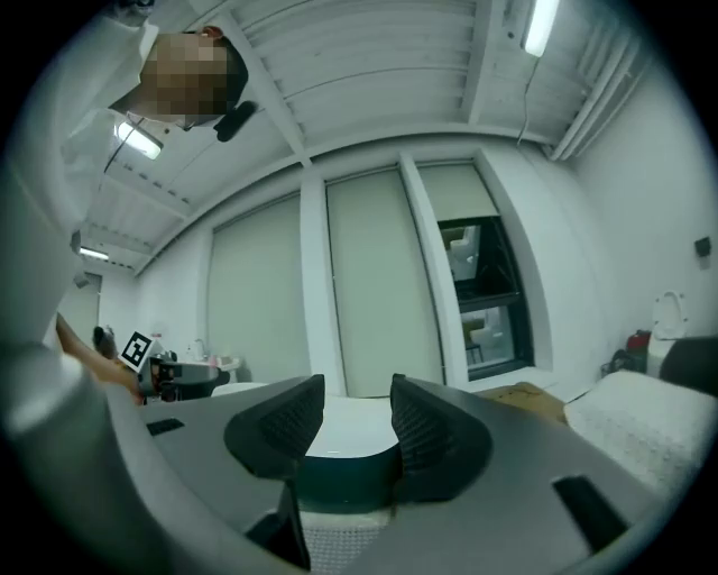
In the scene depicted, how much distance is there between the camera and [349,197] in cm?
160.9

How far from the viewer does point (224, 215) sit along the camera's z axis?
5.779 feet

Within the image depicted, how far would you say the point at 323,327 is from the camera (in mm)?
1265

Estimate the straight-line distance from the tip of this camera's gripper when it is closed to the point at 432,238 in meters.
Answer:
1.30

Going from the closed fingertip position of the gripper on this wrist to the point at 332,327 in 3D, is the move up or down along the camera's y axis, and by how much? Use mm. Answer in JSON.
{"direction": "down", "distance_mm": 245}

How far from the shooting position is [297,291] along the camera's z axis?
1.55m

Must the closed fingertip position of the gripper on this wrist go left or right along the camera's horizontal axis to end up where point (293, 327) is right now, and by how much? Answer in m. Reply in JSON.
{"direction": "left", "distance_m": 0.629}

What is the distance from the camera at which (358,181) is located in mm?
1625

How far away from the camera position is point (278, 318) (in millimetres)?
1557

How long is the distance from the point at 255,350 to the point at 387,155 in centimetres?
243.8

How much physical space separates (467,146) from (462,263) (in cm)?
126.8

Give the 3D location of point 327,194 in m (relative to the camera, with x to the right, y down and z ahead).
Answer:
(-0.364, -1.022, 1.666)

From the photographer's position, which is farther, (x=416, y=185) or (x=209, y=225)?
(x=209, y=225)

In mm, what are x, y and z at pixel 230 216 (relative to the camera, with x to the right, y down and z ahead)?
(-1722, -971, 1808)

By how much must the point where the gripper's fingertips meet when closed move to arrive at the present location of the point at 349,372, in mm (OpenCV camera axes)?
(-88, 639, 1223)

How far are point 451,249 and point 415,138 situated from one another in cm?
123.0

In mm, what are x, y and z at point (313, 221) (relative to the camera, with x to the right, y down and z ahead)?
(-433, -621, 1457)

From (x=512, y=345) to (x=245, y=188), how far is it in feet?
11.50

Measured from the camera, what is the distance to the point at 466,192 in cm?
140.5

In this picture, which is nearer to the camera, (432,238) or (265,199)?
(432,238)

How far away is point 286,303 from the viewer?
1.56 meters

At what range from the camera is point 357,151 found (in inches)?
57.36

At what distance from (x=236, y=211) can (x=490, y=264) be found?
116.90 inches

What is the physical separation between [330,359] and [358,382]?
1.073ft
